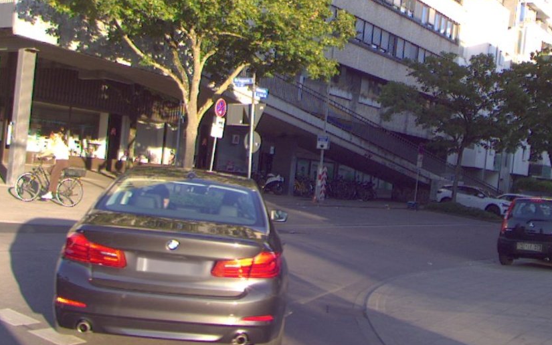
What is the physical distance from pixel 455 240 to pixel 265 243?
15.9 metres

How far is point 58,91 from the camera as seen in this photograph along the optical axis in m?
33.9

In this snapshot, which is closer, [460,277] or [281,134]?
[460,277]

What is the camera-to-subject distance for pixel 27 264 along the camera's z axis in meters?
8.66

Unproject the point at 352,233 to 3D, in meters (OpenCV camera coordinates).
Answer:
(2.25, 1.70, 18.97)

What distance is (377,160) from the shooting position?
36.8 meters

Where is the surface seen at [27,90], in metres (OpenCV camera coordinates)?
(-7.65, -2.43, 21.32)

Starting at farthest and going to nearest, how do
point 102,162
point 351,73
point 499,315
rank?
point 351,73
point 102,162
point 499,315

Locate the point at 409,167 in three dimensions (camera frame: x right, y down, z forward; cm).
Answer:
(814, -28, 3952)

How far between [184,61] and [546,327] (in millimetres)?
19389

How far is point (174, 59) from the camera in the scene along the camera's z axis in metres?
21.1

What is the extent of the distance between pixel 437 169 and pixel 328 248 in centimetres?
3040

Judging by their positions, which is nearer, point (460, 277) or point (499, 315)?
point (499, 315)

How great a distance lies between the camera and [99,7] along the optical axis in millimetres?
18767

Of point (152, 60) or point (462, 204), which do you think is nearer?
point (152, 60)

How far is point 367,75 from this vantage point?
49208 mm

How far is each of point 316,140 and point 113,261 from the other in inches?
985

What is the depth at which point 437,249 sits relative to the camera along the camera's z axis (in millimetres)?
16787

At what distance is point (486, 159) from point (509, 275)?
5297 centimetres

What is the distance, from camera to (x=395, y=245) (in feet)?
54.4

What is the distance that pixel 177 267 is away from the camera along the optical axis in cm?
462

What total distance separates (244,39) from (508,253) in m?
9.71

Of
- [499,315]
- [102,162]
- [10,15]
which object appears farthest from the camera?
[102,162]
